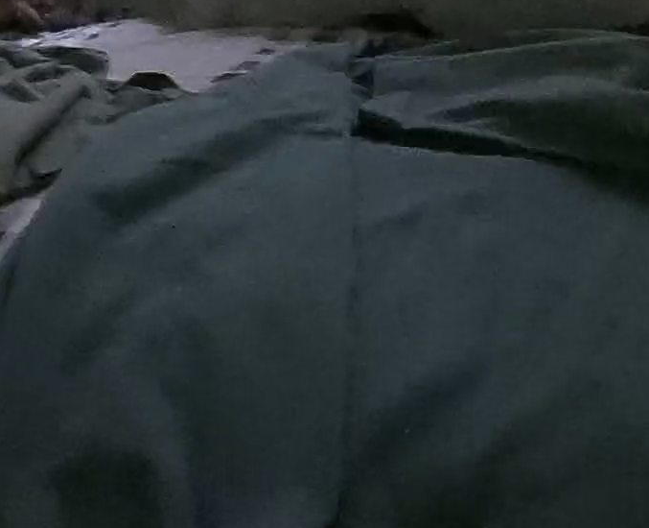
1. What's the camera depth reading for the spot at (271, 177), in inches? Just the number.
9.0
2. What distance separates the spot at (581, 451) from the camera, in inches? Just the number.
5.1
3. between the spot at (56, 325) and the spot at (42, 189) which is further from camera
spot at (42, 189)
